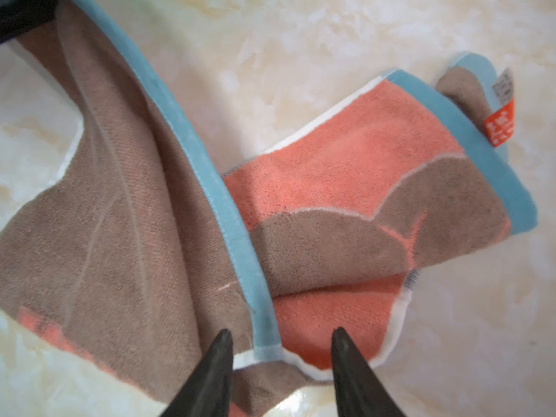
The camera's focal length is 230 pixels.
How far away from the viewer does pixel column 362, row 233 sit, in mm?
~135 mm
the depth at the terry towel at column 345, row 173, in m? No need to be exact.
~0.14 m
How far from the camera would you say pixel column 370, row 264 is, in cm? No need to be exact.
~13 cm
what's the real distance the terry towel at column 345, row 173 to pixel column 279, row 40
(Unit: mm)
~108 mm
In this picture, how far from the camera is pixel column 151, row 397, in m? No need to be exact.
~0.13 m
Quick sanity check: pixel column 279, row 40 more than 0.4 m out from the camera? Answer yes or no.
no
